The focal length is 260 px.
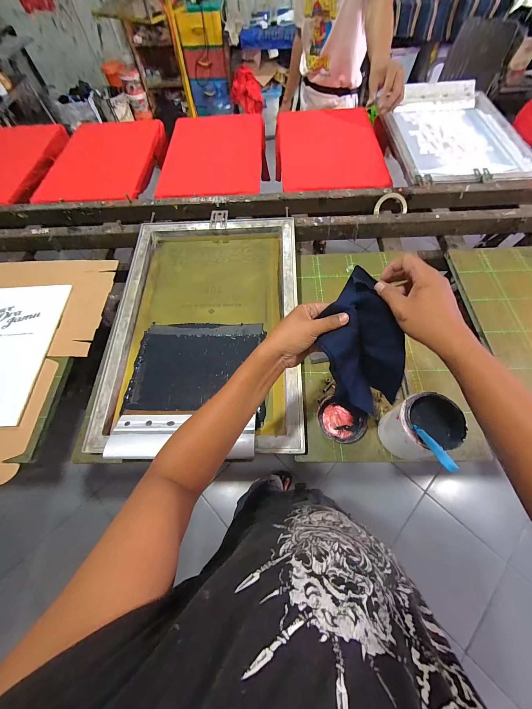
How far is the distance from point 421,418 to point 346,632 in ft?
1.194

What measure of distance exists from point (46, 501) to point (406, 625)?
1748mm

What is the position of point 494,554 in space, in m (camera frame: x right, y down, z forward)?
(0.953, 0.835, 1.089)

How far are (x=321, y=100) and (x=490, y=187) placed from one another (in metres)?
0.846

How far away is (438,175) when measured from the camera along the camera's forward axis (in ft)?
3.107

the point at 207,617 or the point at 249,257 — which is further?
the point at 249,257

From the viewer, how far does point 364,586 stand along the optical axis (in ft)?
0.871

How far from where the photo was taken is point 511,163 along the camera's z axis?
93.0 centimetres

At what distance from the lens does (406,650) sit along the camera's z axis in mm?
216

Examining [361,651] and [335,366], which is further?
[335,366]

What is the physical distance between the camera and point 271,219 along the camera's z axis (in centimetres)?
78.8

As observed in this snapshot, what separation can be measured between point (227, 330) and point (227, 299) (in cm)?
9.9

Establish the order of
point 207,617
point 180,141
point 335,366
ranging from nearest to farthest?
point 207,617, point 335,366, point 180,141

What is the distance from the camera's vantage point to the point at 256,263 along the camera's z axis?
754 millimetres

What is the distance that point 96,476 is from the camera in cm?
136.1

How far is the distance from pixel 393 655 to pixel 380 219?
0.914 metres

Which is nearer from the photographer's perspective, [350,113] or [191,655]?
[191,655]

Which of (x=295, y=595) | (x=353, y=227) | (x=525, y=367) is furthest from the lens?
(x=353, y=227)

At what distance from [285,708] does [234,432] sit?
24.1 cm

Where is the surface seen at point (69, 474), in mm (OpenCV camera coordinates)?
(-1041, 640, 1387)

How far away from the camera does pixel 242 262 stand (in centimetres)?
76.2

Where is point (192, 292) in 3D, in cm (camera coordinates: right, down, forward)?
(-20.7, -17.5, 73.6)

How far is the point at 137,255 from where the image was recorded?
752 mm
